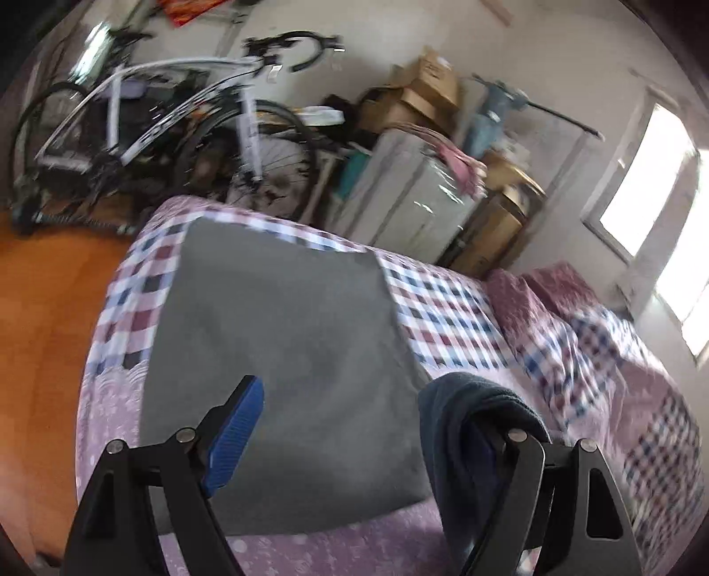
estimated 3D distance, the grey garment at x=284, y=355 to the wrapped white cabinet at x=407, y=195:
86.3 cm.
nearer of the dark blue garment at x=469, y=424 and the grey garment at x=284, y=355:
The dark blue garment.
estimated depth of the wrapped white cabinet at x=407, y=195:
90.7 cm.
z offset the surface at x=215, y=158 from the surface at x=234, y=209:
56.5 cm.
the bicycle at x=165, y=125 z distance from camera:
64.8 cm.
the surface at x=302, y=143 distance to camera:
103.2 cm.
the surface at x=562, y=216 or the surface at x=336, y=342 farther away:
The surface at x=562, y=216.
